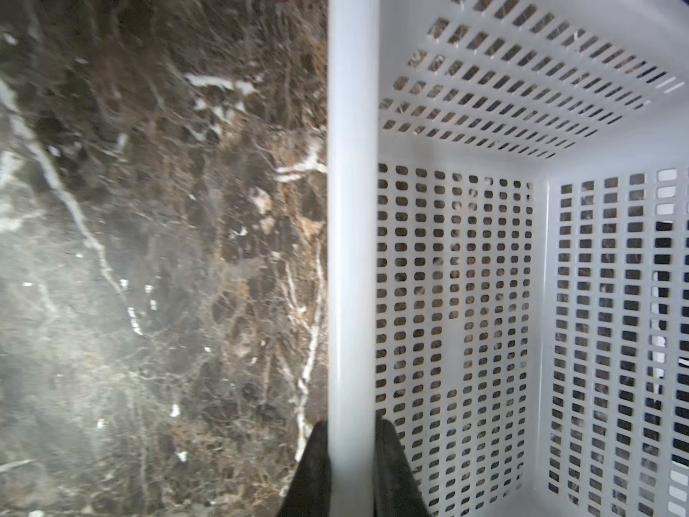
camera to point (x=392, y=173) distance pls
Measure in mm. Answer: approximately 180 mm
camera to point (x=666, y=209) distance pls
Measure in mm. Answer: approximately 170 mm
camera to point (x=508, y=49) distance pls
Measure in mm. Answer: approximately 122 mm
